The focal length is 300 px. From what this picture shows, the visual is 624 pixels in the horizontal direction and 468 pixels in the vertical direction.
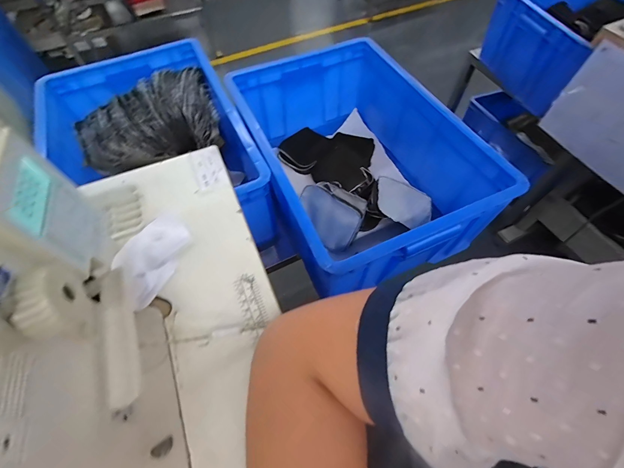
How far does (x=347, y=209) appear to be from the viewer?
21.75 inches

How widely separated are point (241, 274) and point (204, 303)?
4.7cm

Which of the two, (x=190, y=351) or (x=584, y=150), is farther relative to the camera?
(x=584, y=150)

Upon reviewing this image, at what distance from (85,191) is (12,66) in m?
1.524

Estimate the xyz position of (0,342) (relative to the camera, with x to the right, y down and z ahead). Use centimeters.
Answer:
(-16.9, 5.9, 16.0)

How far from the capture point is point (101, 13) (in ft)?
6.209

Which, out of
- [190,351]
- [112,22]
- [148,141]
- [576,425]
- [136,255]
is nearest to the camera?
[576,425]

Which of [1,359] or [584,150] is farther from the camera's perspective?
[584,150]

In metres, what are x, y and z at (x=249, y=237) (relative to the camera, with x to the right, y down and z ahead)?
(-0.073, 0.005, 0.345)

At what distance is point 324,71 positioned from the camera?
26.99 inches

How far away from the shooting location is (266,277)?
32.1cm

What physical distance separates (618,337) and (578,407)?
3.4 cm

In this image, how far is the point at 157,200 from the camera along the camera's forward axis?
1.219ft

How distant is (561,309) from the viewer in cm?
13.7

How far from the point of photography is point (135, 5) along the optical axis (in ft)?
6.164

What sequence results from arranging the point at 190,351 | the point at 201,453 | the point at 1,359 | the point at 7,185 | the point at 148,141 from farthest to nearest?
the point at 148,141 > the point at 190,351 > the point at 201,453 > the point at 7,185 > the point at 1,359

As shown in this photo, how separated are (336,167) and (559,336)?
61.4 centimetres

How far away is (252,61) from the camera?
6.052 feet

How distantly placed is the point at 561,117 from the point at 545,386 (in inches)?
30.83

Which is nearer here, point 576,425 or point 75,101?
point 576,425

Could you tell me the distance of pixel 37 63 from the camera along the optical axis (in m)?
1.454

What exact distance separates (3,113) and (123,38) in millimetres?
2421

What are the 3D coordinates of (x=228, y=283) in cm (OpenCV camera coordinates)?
(-9.0, 5.4, 31.9)
